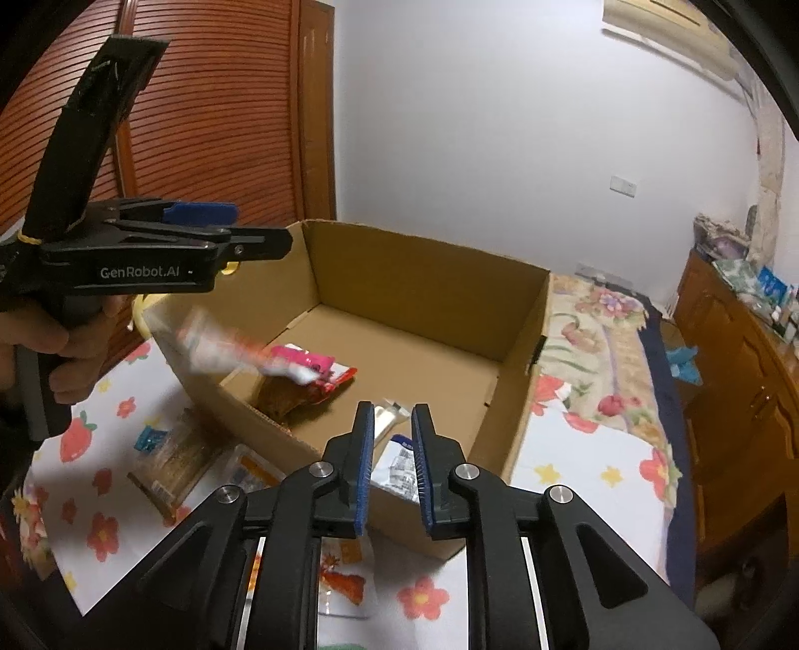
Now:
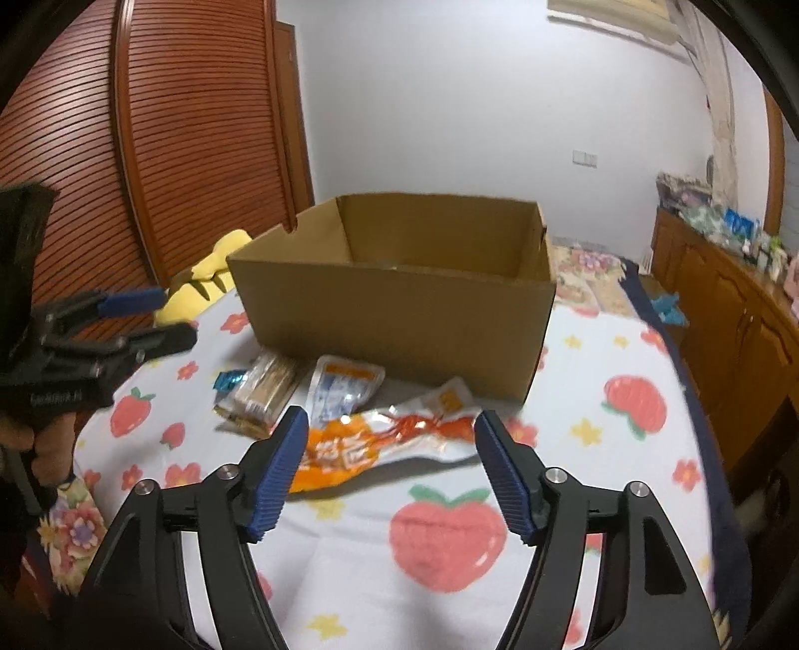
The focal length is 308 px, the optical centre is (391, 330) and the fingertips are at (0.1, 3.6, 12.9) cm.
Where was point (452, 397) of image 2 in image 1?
[354, 547]
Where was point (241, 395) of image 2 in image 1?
[152, 467]
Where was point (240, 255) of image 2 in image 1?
[158, 317]
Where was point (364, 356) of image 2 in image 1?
[277, 460]
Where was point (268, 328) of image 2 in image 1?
[190, 392]
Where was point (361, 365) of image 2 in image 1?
[272, 470]
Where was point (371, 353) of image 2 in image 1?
[281, 461]
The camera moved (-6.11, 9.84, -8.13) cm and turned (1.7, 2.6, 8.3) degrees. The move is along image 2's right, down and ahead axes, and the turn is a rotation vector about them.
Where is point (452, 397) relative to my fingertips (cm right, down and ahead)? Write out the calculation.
In image 1: (354, 547)
Lens distortion: too large to triangulate
Depth by eye ≈ 24.4 cm
Right of the camera ≈ 5.0 cm
Down from the camera ≈ 5.4 cm
From the fingertips = (right, down, depth) - fingertips = (5.0, 5.4, 24.4) - (0.1, 3.6, 12.9) = (4.9, 1.8, 11.5) cm
Between the fingers? no
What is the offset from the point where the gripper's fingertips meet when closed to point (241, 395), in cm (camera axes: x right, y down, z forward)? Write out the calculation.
In image 1: (152, 467)
Lens distortion: too large to triangulate
Depth by eye ≈ 25.3 cm
Right of the camera ≈ -13.7 cm
Down from the camera ≈ 5.9 cm
From the fingertips = (right, down, depth) - fingertips = (-13.7, 5.9, 25.3) - (0.1, 3.6, 12.9) = (-13.8, 2.3, 12.4) cm
Between the fingers? no
